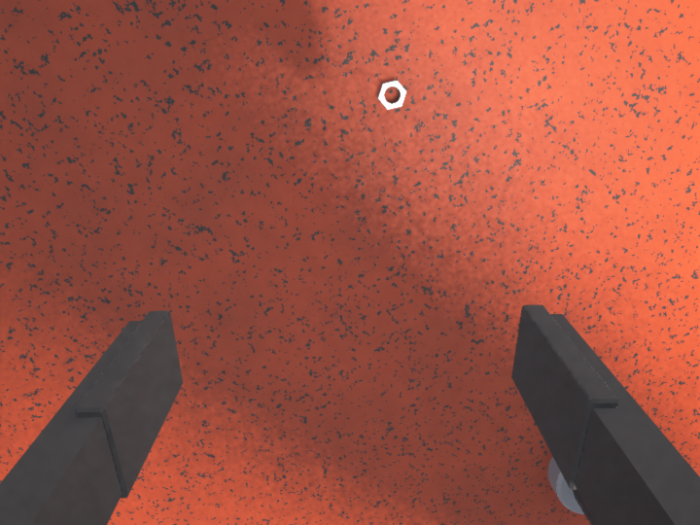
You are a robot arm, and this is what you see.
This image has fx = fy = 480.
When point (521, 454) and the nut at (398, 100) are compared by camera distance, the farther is point (521, 454).
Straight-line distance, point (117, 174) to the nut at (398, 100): 19.5 cm.
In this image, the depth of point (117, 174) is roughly 32.8 cm.
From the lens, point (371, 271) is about 36.7 cm away.
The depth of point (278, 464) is 43.0 cm.
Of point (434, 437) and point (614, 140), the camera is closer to point (614, 140).
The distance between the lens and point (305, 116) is 32.2 cm.
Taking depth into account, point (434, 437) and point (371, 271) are 17.1 cm apart.
